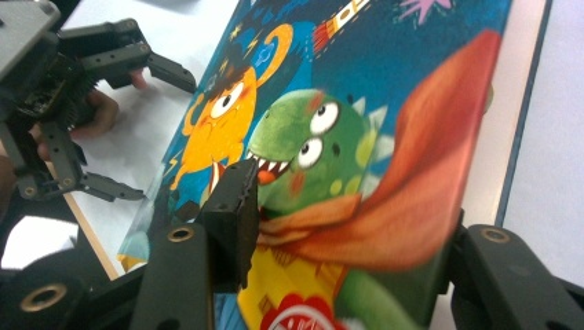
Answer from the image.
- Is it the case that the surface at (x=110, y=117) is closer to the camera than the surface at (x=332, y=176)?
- no
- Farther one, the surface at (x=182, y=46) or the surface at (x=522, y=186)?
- the surface at (x=182, y=46)
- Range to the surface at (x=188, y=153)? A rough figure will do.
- 8 in
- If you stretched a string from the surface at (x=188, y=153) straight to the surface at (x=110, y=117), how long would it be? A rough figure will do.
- 5 in
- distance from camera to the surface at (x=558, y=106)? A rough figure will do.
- 5 in
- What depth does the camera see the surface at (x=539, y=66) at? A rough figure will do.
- 5 in
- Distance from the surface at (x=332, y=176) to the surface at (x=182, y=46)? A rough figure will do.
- 10 in
